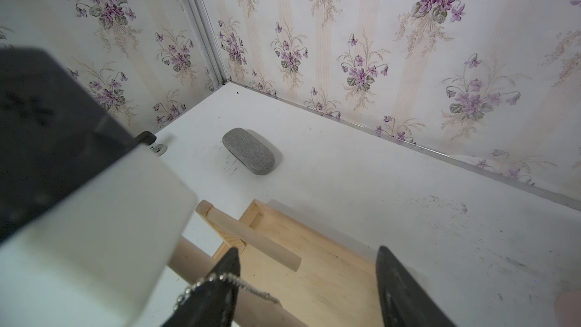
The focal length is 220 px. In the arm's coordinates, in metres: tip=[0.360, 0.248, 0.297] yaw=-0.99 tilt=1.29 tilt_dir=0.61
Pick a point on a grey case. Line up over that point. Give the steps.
Grey case: at (245, 146)
Going straight down, the gripper lands: below the picture
Error right in the picture ≈ -0.162 m
Error up in the picture ≈ 0.318 m
Picture right, in the arm's axes = (cos(yaw), sin(yaw)) = (cos(-0.99), sin(-0.99)) = (0.549, -0.836)
Picture up, in the arm's axes = (-sin(yaw), cos(yaw)) = (0.836, 0.549)
Move = error right × picture right + error up × picture up = -0.162 × (0.549, -0.836) + 0.318 × (0.836, 0.549) = (0.177, 0.310) m
Goal = tip + move = (0.360, 0.248) + (0.177, 0.310) = (0.537, 0.558) m
Distance to move = √(0.177² + 0.310²) = 0.357 m
Lined up to begin with (within 0.02 m)? 0.357 ≥ 0.02, so no
